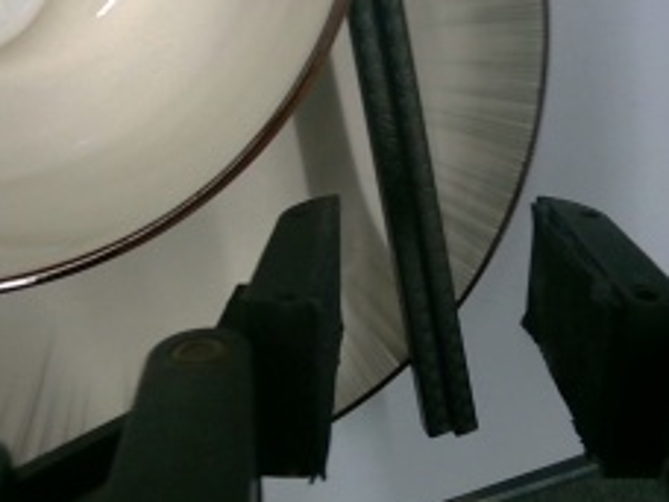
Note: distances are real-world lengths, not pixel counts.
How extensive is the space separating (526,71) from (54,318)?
0.121 m

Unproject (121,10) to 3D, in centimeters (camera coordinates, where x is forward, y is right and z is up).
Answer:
(12.2, -4.0, 4.6)

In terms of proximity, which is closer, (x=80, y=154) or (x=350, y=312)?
(x=80, y=154)

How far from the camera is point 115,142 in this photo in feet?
0.386

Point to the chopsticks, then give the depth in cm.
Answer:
(409, 171), 10.7 cm

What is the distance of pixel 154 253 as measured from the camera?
15.4 cm

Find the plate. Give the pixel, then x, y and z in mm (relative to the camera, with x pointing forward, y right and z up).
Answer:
(497, 80), at (138, 36, 38)

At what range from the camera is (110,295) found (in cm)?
15.5

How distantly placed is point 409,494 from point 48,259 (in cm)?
15.2

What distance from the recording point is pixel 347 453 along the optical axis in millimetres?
194

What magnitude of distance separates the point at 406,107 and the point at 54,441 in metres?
0.113

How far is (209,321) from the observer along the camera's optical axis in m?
0.161

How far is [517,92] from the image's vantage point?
0.137 meters

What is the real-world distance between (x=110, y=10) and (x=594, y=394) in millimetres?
107

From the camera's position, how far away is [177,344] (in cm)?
7.1

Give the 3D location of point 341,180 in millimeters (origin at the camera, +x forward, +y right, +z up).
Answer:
(155, 2, 17)

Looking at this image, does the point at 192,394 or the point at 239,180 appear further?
the point at 239,180

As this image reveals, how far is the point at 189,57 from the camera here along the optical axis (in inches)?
4.66

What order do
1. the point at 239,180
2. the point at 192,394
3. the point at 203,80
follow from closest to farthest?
the point at 192,394, the point at 203,80, the point at 239,180
